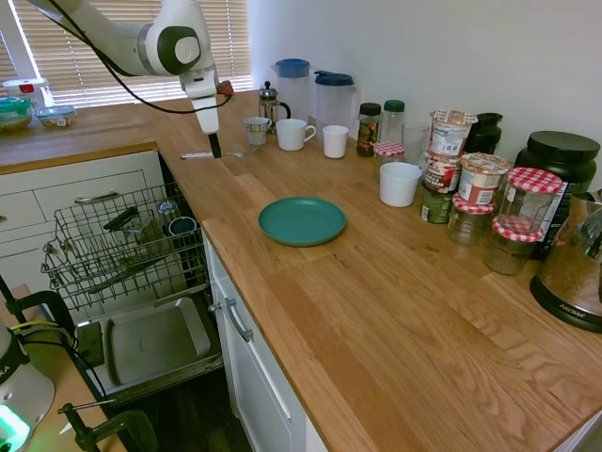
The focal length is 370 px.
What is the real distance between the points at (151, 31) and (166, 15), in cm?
5.1
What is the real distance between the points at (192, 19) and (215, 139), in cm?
26.7
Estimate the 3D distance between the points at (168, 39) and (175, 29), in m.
0.027
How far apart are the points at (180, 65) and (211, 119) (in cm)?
12.5
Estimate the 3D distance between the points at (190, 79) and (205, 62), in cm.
4.9
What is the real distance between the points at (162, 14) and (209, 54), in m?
0.119
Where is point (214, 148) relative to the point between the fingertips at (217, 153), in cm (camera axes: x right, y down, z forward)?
-0.2, -0.7, -2.3
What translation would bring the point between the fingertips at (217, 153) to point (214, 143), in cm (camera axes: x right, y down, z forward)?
0.0, -1.7, -3.3
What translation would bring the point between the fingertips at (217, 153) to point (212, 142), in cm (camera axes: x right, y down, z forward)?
-0.6, -1.8, -3.7
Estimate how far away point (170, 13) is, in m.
0.698
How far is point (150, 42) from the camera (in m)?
0.672
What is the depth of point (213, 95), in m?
0.789
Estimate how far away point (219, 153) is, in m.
0.938
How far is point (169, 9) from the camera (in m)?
0.701
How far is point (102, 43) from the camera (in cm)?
68.2
